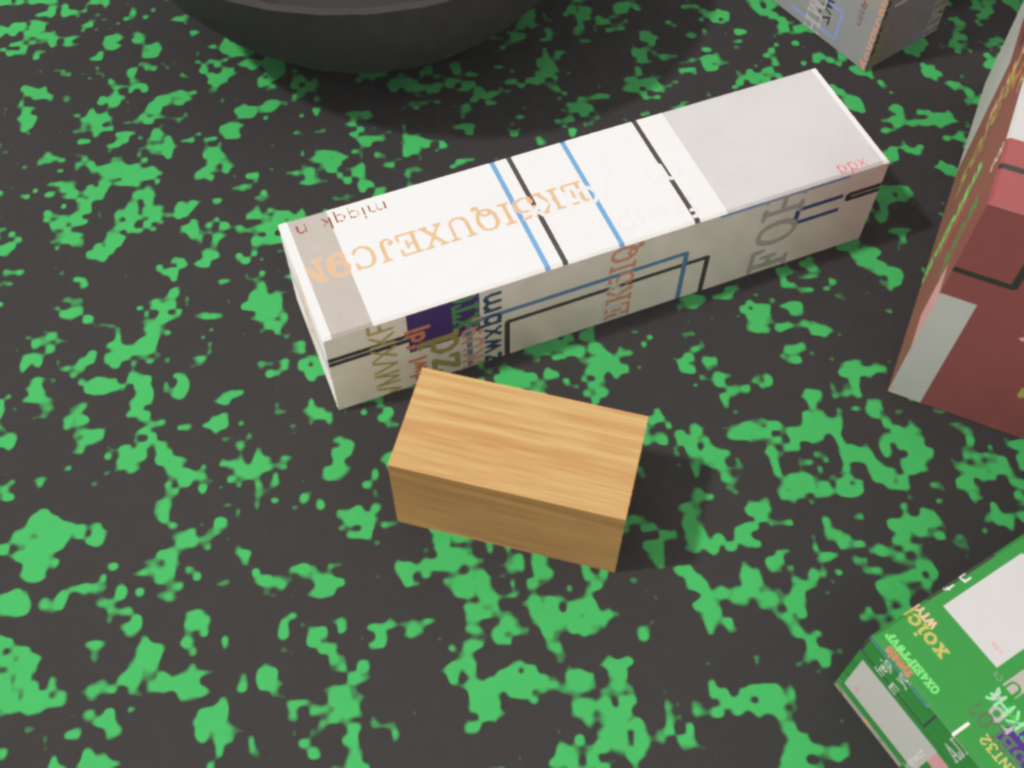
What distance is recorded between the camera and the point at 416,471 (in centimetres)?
28.9

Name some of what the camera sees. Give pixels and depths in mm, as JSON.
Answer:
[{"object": "block", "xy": [516, 468], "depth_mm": 290}]

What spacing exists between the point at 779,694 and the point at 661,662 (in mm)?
31

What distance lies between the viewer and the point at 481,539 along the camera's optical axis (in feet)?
1.028

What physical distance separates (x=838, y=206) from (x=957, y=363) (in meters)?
0.064

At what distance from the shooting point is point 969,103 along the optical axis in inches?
16.09

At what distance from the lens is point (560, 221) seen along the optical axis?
0.329 metres

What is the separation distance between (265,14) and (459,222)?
8.9 centimetres

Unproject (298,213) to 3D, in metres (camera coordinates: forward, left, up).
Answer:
(0.378, 0.071, 0.057)

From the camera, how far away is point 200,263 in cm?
36.7

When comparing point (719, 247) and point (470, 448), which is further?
point (719, 247)

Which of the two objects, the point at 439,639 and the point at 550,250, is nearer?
the point at 439,639

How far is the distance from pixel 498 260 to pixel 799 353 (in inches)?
3.94

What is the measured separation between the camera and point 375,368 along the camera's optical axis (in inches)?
12.83

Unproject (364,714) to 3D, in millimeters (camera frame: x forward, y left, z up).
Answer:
(288, 38, -84)

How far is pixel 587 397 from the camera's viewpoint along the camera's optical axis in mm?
340

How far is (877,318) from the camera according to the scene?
1.170 ft

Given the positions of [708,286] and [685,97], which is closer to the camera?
[708,286]
